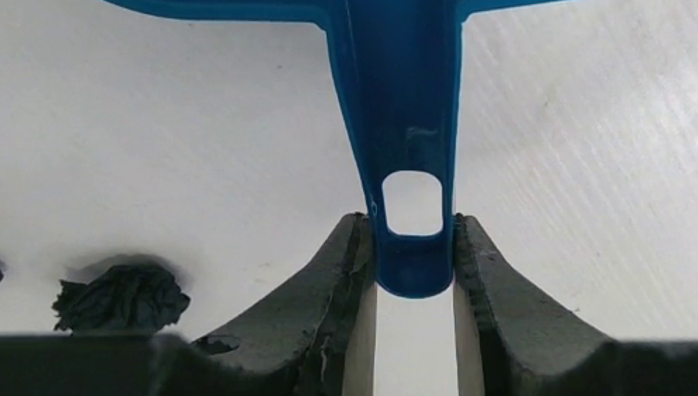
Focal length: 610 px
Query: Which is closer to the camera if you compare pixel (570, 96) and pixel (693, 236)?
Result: pixel (570, 96)
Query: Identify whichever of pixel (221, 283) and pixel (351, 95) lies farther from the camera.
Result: pixel (221, 283)
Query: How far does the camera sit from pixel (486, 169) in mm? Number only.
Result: 207
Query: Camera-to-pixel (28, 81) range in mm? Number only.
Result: 206
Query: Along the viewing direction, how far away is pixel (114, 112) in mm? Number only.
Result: 210
